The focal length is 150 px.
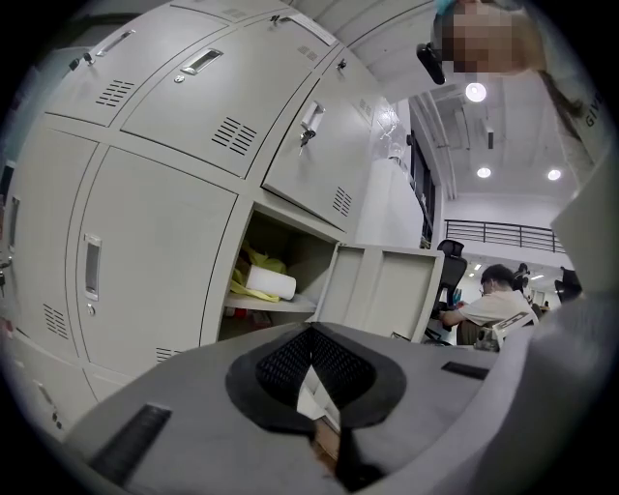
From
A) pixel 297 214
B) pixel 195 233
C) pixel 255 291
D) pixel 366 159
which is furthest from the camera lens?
pixel 366 159

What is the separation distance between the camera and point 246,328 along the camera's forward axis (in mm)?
542

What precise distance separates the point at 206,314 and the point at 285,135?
0.39m

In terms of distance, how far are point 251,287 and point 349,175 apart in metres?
0.40

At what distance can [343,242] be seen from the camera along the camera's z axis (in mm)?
405

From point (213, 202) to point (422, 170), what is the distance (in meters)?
5.03

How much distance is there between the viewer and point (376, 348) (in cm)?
6.4

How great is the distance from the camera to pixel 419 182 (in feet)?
10.05

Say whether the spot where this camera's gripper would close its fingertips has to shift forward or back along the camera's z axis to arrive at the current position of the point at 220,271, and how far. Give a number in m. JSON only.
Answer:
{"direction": "forward", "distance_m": 0.122}

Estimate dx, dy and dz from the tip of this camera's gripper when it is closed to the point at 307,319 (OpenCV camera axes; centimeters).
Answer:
(-1.6, 18.7, 34.7)

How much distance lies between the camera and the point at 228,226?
233 mm

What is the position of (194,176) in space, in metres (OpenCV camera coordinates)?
(-0.187, -0.117, 0.188)

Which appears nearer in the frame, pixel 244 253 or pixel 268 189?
pixel 268 189

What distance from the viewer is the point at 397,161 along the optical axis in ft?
1.79

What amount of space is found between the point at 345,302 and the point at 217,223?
343 millimetres

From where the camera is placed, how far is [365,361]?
0.06 metres

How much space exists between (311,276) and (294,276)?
0.312ft

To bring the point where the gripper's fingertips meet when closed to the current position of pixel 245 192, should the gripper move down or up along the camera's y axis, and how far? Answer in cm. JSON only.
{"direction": "up", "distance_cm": 15.2}

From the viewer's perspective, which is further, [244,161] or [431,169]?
[431,169]

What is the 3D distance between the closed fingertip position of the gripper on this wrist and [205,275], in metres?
0.21

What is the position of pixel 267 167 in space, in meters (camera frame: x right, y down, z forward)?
(-0.082, -0.156, 0.258)

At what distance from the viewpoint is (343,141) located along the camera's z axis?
35.7 centimetres

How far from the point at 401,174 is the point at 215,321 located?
729 mm

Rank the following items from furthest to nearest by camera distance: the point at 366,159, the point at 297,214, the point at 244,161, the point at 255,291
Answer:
the point at 366,159 > the point at 255,291 > the point at 297,214 > the point at 244,161

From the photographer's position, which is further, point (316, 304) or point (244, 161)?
point (316, 304)

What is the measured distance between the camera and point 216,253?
0.739 feet

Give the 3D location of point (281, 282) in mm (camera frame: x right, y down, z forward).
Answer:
(-74, 95, 383)
